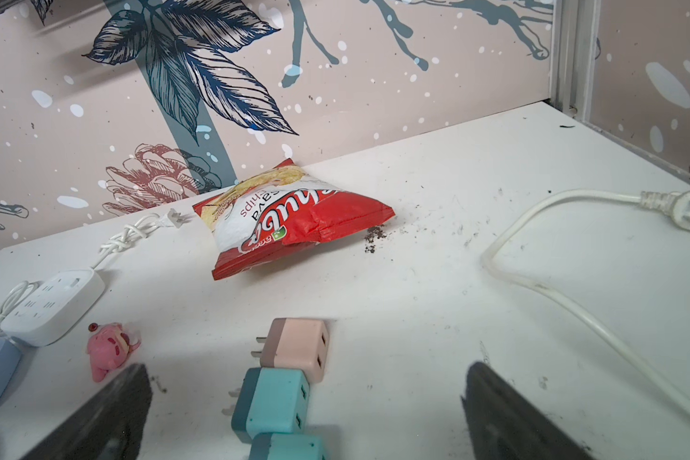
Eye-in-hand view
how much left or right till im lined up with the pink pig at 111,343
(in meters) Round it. That's 0.19 m left.
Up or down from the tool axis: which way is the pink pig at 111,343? Go down.
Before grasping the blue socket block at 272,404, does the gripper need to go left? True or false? true
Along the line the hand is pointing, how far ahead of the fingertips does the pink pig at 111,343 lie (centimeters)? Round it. Looks like 16 cm.
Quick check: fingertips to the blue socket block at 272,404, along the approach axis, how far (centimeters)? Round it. About 7 cm along the axis.
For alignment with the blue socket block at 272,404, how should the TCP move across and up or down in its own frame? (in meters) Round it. It's 0.02 m left and 0.13 m down.
